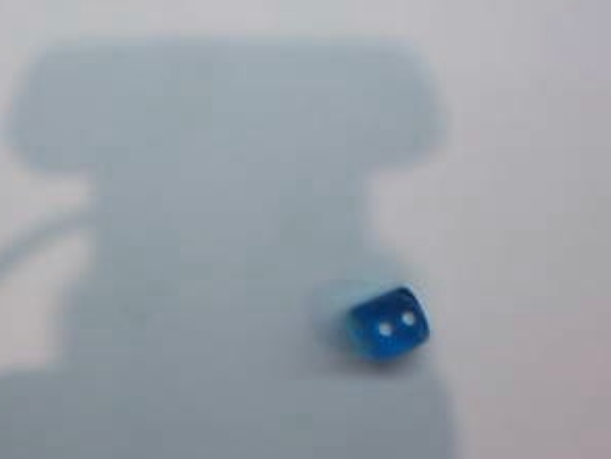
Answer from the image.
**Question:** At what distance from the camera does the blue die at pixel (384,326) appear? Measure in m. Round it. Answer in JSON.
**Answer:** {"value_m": 0.18}

